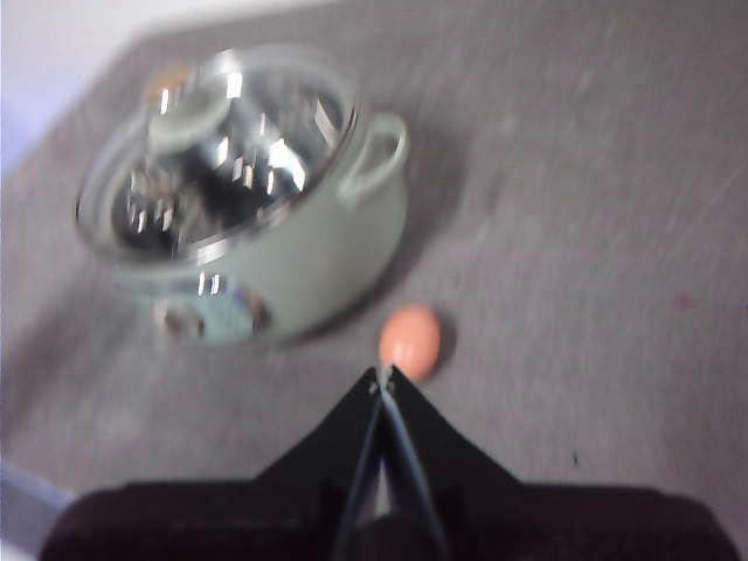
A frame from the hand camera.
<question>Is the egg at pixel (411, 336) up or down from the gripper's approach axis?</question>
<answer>Shift down.</answer>
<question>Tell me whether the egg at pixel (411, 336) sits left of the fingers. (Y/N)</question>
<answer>N.</answer>
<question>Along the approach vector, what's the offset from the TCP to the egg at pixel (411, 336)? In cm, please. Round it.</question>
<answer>Around 22 centimetres forward.</answer>
